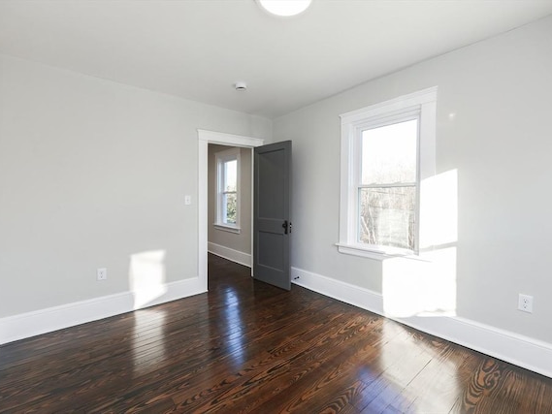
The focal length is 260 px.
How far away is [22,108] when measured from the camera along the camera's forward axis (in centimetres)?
246

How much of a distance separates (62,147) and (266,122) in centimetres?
263

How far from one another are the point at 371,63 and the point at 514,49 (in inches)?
42.4

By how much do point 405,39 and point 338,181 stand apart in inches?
63.2

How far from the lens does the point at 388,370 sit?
1.92m

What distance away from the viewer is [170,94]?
129 inches

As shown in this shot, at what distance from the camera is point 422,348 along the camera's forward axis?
2.19m

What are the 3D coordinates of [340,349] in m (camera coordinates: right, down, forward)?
(0.55, 1.19, 2.19)

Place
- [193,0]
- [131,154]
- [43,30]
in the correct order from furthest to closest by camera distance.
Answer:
1. [131,154]
2. [43,30]
3. [193,0]

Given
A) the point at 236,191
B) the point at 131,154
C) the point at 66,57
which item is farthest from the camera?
the point at 236,191

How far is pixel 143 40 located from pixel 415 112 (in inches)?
100

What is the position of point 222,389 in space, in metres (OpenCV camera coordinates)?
(-0.35, 1.22, 1.77)

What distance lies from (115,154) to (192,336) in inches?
82.4

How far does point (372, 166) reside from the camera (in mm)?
3036

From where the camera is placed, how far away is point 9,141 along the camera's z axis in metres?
2.40

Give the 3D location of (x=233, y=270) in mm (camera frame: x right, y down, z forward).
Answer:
(-726, 1102, 4555)

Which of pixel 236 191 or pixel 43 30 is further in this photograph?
pixel 236 191

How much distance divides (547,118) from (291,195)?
102 inches

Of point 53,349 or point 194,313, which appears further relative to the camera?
point 194,313

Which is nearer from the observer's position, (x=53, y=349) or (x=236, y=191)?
(x=53, y=349)

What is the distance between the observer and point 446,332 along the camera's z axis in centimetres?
232

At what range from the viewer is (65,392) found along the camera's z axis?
1.78 metres

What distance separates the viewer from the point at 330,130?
3.39 m
